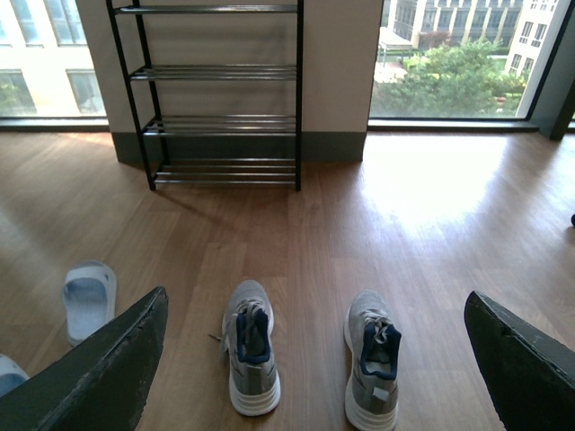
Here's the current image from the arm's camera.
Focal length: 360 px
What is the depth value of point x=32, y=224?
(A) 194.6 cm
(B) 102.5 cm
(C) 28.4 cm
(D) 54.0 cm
(B) 102.5 cm
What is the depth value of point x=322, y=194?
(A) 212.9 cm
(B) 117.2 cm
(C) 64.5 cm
(B) 117.2 cm
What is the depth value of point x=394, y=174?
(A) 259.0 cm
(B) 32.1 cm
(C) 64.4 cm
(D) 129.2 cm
(D) 129.2 cm
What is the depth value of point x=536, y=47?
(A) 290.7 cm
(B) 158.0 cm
(B) 158.0 cm
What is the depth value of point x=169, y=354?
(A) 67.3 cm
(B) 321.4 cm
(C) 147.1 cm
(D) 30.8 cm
(A) 67.3 cm
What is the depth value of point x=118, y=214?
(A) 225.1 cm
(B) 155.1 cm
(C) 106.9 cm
(C) 106.9 cm
